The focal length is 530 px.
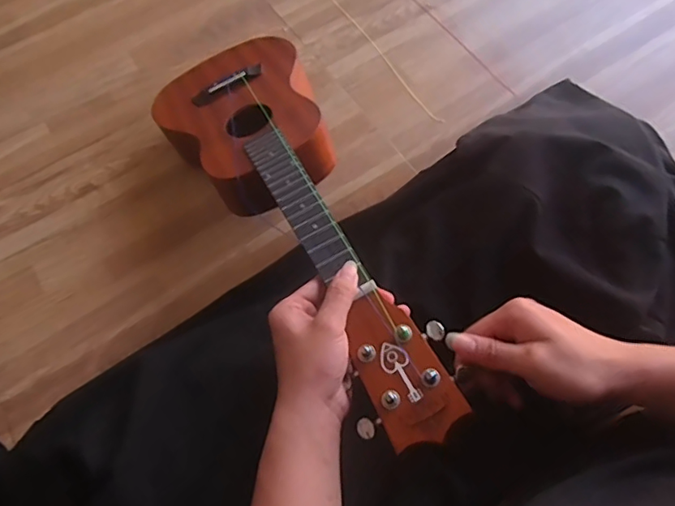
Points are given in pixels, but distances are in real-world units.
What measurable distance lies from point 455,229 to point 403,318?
0.420 feet

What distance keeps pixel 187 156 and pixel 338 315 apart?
0.409 metres

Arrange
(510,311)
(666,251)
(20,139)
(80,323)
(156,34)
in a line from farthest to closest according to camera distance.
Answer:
1. (156,34)
2. (20,139)
3. (80,323)
4. (666,251)
5. (510,311)

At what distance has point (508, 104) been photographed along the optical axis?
776 mm

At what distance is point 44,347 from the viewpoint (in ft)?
2.048

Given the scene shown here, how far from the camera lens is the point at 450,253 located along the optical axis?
493mm

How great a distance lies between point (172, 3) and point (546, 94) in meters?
0.614

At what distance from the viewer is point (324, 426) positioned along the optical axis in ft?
1.262

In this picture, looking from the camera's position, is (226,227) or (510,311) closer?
(510,311)

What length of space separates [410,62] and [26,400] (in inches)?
27.29

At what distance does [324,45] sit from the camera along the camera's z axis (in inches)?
32.68

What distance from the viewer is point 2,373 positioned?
2.024 ft

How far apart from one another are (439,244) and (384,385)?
16.3cm

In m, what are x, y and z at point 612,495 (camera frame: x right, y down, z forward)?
(0.171, 0.151, 0.331)

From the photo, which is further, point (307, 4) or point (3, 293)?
point (307, 4)

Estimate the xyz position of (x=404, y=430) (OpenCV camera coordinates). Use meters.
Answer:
(0.049, 0.129, 0.384)

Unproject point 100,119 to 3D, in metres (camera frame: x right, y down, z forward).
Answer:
(-0.352, -0.198, 0.775)

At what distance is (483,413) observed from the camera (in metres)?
0.427

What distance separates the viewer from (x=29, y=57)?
0.827 metres

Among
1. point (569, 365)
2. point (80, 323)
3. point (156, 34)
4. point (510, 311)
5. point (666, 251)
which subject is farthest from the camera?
point (156, 34)

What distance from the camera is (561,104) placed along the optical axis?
0.670 metres

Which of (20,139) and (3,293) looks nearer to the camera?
(3,293)

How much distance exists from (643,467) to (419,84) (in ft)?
1.922
